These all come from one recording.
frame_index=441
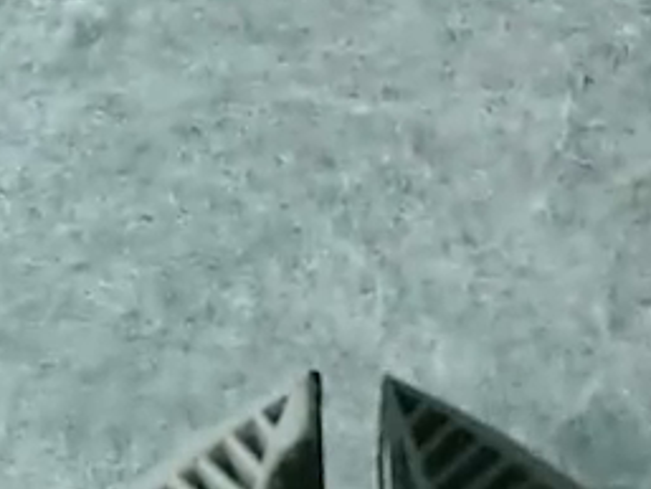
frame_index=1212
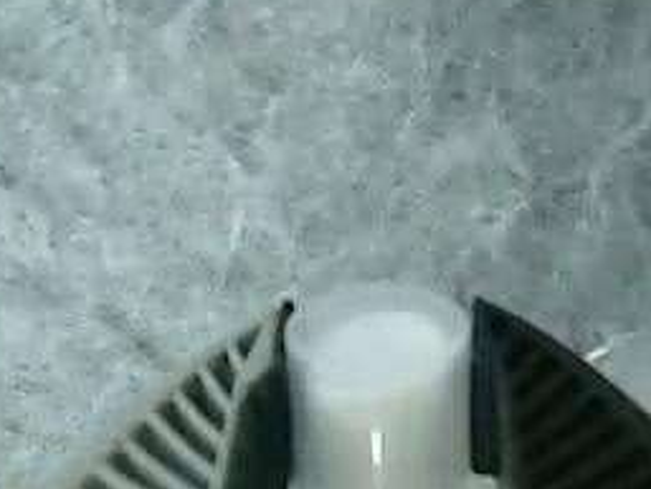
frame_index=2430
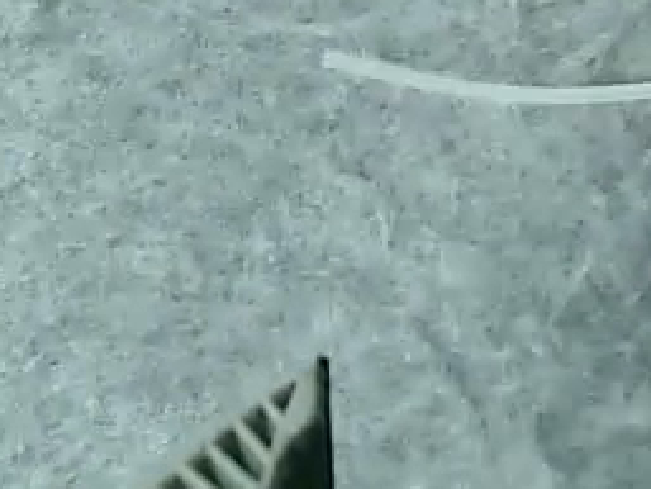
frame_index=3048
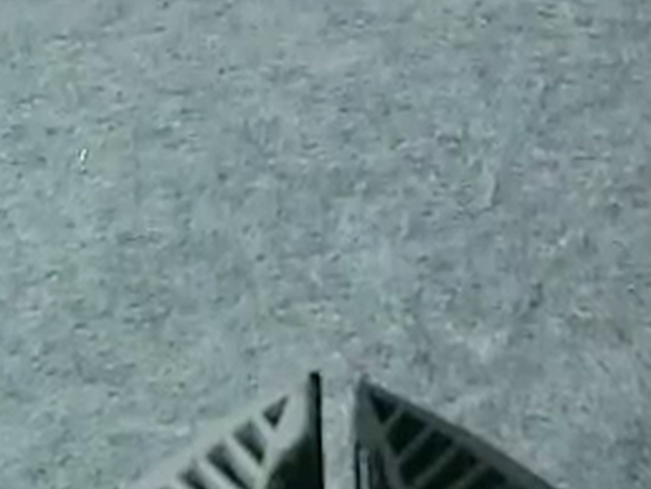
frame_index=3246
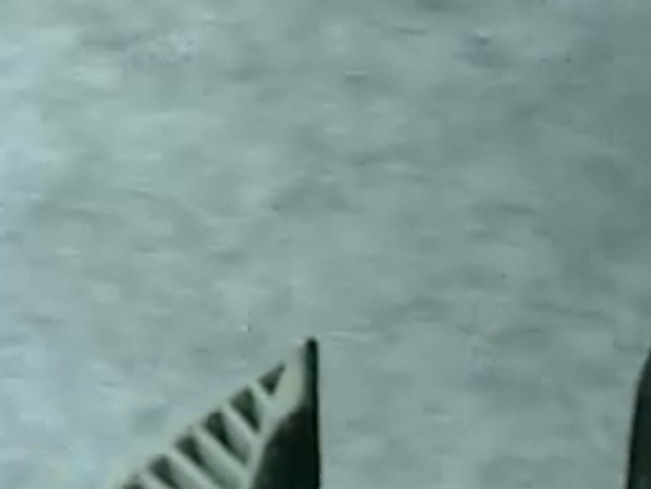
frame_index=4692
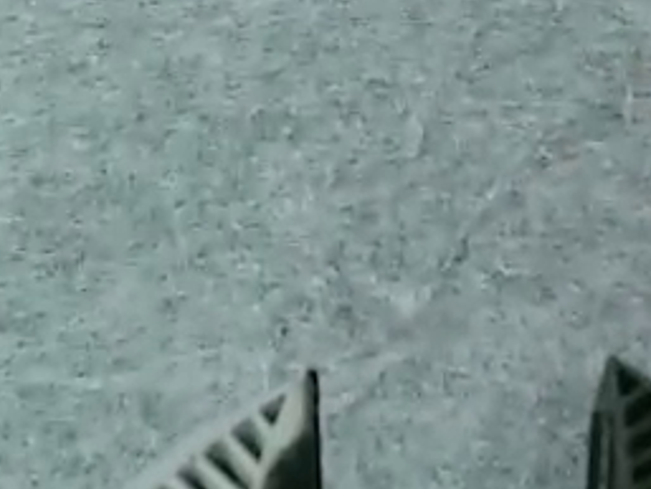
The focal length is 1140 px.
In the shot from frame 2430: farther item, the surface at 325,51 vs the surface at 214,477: surface at 325,51
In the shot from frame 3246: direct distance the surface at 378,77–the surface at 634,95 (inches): 2.0
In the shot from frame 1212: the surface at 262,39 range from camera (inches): 8.8
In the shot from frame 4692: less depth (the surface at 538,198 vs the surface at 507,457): surface at 507,457
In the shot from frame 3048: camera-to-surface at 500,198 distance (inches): 11.6
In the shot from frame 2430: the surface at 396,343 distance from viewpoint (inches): 8.3
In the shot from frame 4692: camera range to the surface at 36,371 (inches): 11.7
